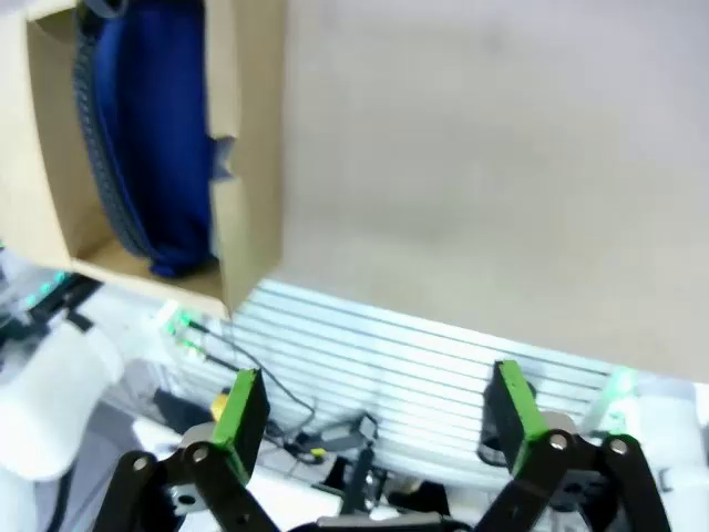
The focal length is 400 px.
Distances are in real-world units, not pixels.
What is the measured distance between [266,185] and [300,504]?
27.13 inches

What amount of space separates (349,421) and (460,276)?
0.454 metres

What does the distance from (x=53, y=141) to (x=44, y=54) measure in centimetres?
7.7

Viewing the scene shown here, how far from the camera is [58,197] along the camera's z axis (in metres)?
0.283

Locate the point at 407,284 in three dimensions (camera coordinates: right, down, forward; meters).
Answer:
(0.042, 0.008, 0.322)

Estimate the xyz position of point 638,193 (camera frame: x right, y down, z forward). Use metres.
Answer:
(0.195, -0.056, 0.226)

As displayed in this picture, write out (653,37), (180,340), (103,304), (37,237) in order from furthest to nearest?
1. (180,340)
2. (103,304)
3. (37,237)
4. (653,37)

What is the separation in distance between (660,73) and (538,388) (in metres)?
0.451

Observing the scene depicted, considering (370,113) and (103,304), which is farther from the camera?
(103,304)

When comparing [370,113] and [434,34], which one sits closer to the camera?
[434,34]

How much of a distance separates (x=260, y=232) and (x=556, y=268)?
0.222 metres

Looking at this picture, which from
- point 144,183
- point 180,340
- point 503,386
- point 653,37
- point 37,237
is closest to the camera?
point 503,386

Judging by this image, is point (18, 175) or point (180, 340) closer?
point (18, 175)

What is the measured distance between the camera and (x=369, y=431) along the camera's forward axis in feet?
2.105

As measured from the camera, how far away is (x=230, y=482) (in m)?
0.093

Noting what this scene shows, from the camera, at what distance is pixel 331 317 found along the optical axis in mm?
557

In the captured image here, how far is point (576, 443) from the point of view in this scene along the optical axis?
9.7 centimetres

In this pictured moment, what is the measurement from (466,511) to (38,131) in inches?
33.62

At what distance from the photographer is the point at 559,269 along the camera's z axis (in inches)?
10.84

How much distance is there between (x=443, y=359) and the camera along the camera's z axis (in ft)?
1.770

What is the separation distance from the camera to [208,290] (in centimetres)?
28.4

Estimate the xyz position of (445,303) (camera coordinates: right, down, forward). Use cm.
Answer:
(7.4, 2.4, 32.2)

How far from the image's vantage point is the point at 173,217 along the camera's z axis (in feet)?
0.881
